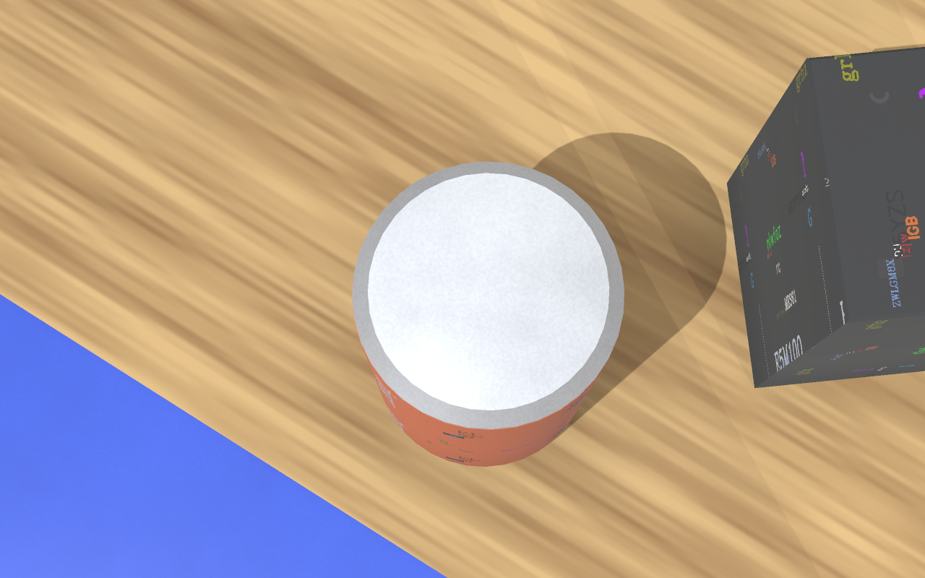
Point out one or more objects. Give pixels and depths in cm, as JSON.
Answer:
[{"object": "can", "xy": [487, 309], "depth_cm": 38.7}]

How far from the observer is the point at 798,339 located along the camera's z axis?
43.7 cm

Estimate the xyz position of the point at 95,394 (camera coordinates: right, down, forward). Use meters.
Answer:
(-0.115, 0.033, 0.506)

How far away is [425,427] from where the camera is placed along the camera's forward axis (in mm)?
420

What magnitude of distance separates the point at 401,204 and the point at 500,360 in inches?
1.79

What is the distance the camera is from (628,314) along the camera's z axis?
51.1cm

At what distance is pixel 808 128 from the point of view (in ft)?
1.321

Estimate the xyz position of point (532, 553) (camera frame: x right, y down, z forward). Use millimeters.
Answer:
(22, 81, 497)

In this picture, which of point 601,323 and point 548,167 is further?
point 548,167

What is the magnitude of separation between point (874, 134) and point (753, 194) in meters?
0.087

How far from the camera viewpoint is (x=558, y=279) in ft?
1.274

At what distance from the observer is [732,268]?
513 mm

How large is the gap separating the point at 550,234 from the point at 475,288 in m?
0.022

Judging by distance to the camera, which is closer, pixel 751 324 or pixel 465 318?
pixel 465 318

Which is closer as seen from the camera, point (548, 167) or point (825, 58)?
point (825, 58)

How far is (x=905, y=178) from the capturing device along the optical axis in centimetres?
39.1

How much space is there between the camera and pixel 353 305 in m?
0.391

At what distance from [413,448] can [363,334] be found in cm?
12.1
